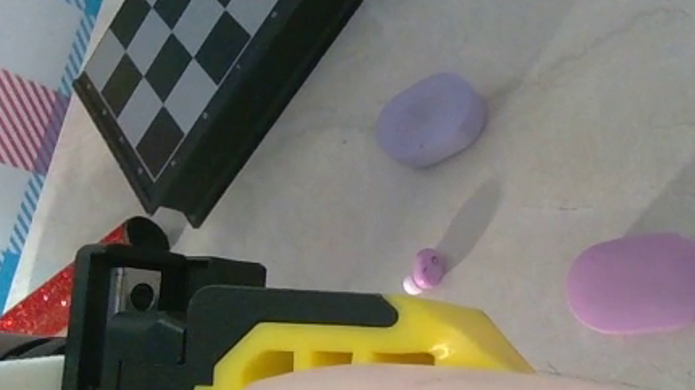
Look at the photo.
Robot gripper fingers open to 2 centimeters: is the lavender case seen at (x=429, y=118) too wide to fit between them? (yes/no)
Yes.

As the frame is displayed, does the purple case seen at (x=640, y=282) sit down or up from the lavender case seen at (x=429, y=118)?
down

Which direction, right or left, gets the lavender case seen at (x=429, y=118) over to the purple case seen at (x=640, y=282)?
right

